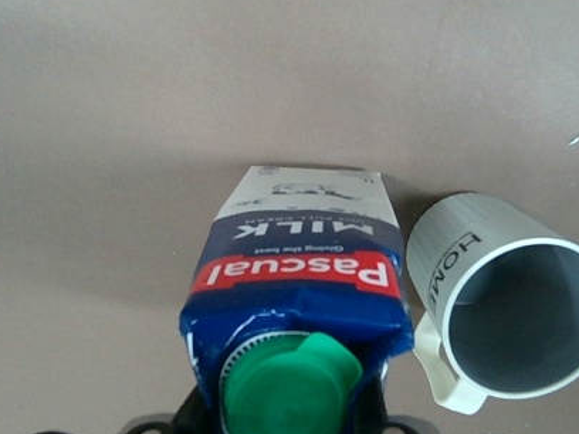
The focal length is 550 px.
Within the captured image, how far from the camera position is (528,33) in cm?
29.1

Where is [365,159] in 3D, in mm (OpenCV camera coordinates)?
(43, -33, 310)

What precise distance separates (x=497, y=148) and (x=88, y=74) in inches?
9.03

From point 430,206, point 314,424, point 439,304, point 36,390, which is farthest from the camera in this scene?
point 36,390

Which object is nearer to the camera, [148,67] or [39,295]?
[148,67]

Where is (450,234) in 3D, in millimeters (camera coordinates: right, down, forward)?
(78, 9, 263)

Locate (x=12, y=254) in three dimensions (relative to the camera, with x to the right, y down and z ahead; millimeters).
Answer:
(-159, 21, 326)

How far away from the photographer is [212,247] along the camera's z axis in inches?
6.54

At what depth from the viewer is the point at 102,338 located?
341mm

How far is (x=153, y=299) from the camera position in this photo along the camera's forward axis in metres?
0.33

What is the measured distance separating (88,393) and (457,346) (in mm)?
230

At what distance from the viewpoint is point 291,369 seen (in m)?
0.12

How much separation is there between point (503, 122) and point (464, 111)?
0.078 feet

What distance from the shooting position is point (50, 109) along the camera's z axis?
0.30m

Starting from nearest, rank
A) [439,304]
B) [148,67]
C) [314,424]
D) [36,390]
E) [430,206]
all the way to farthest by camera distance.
[314,424] → [439,304] → [148,67] → [430,206] → [36,390]

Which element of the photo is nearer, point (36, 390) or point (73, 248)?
point (73, 248)

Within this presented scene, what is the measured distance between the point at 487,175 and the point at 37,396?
30.5 cm

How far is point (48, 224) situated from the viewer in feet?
1.05

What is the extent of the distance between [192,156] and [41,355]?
15.5 centimetres

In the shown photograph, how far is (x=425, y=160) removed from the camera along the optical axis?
1.019ft

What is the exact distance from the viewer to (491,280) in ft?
1.02

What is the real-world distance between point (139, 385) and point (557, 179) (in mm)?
283

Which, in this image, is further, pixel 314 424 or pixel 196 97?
pixel 196 97
